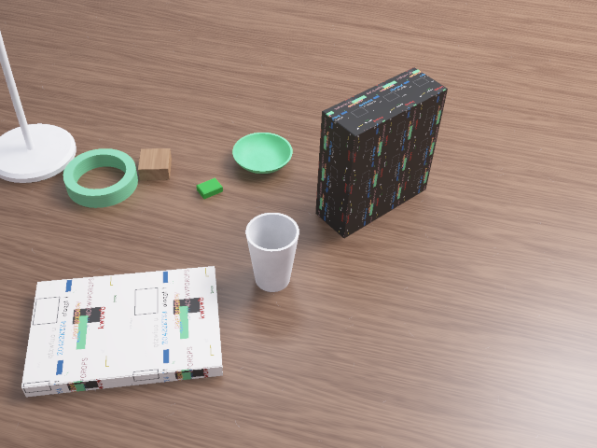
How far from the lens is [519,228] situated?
0.99 metres

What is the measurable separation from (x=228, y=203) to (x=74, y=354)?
0.32 meters

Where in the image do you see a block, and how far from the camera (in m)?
(209, 189), 1.015 m

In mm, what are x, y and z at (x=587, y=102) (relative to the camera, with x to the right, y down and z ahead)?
(505, -213, 1210)

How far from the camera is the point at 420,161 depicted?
3.211ft

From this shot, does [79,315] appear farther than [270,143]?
No

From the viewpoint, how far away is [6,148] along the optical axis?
3.463ft

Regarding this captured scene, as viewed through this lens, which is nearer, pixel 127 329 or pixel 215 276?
pixel 127 329

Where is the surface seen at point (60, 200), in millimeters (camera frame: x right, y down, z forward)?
(-344, -34, 1008)

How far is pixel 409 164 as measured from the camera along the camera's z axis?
964 millimetres

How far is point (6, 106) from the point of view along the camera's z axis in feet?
3.79

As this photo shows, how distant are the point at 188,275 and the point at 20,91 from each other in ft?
1.75

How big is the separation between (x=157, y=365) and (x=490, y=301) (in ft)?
1.40

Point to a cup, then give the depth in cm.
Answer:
(272, 261), 84.7 cm

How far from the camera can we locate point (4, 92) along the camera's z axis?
3.882 ft

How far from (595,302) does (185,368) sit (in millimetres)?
531

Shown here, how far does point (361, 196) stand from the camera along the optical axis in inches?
36.66

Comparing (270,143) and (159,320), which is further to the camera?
(270,143)

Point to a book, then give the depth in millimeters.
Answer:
(123,331), 828 millimeters

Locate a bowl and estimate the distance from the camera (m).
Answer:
(262,152), 1.087 m

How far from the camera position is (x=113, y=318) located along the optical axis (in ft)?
2.76
